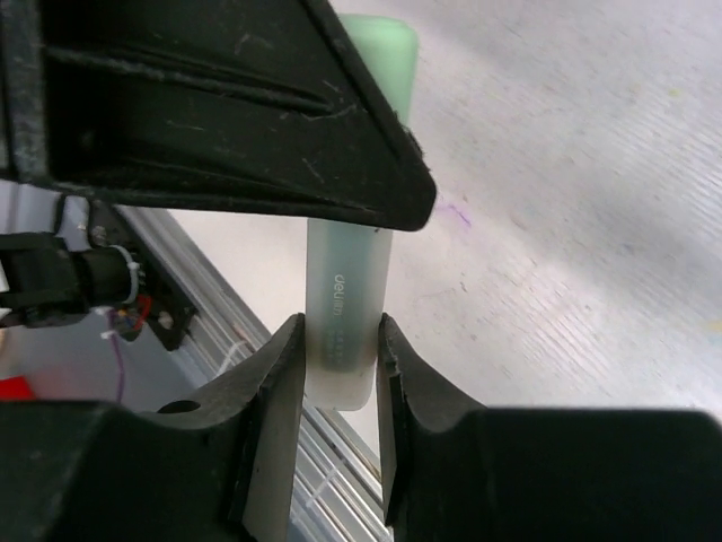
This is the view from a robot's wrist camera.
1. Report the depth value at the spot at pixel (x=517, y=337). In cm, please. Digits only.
27.5
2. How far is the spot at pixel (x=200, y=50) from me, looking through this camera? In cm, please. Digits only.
8.2
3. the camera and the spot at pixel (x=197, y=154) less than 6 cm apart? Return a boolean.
False
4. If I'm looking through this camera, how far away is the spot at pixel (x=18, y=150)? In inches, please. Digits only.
2.9
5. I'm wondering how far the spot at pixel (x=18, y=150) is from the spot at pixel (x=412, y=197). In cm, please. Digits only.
7.6
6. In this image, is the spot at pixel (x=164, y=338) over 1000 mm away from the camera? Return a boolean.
False
